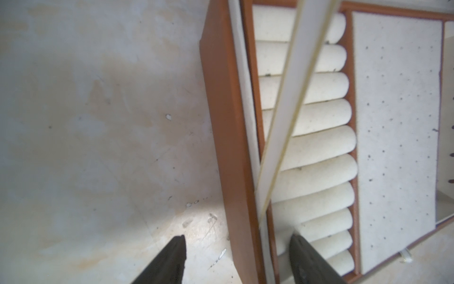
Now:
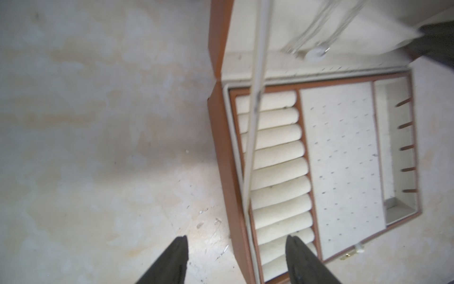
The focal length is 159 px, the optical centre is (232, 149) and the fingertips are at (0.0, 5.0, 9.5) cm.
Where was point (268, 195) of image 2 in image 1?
[296, 181]
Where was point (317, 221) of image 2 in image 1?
[359, 221]
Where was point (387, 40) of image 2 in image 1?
out of view
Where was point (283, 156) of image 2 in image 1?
[321, 121]
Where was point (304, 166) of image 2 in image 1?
[350, 139]
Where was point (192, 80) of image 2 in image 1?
[177, 8]
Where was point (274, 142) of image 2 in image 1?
[310, 96]
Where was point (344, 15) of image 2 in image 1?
out of view
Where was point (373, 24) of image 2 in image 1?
out of view
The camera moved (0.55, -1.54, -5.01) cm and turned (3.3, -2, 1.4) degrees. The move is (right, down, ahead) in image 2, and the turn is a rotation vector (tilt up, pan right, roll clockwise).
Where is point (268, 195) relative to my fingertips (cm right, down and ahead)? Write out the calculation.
In image 1: (296, 181)
Lens distortion: small
Without the rotation = (296, 181) rotated by (-3.3, 2, -1.4) degrees = (304, 190)
Shift in x = 304 - 268 = 36 px
Pixels from centre = 304 - 232 = 72 px
Depth = (focal length · move right - pixels from centre · move ahead) / shift = (159 · 0.55 - 72 · (-5.01)) / 36 = (87.45 - (-360.72)) / 36 = 448.17 / 36 = 12.4 cm
Right of the camera ≈ 2.8 cm
Down from the camera ≈ 3.3 cm
From the fingertips = (right, down, depth) - fingertips = (2.8, 3.3, 12.4) - (0.0, 5.0, 9.5) = (2.8, -1.7, 2.9) cm
Is that point where the fingertips would close? no
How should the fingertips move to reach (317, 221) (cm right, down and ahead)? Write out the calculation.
In image 1: (359, 221)
Lens distortion: small
Without the rotation = (359, 221) rotated by (-3.3, 2, -1.4) degrees = (374, 231)
Shift in x = 374 - 317 = 57 px
Pixels from centre = 374 - 232 = 142 px
Depth = (focal length · move right - pixels from centre · move ahead) / shift = (159 · 0.55 - 142 · (-5.01)) / 57 = (87.45 - (-711.42)) / 57 = 798.87 / 57 = 14.0 cm
Right of the camera ≈ 7.5 cm
Down from the camera ≈ 5.9 cm
From the fingertips = (right, down, depth) - fingertips = (7.5, 5.9, 14.0) - (0.0, 5.0, 9.5) = (7.5, 0.9, 4.5) cm
Is that point where the fingertips would close? no
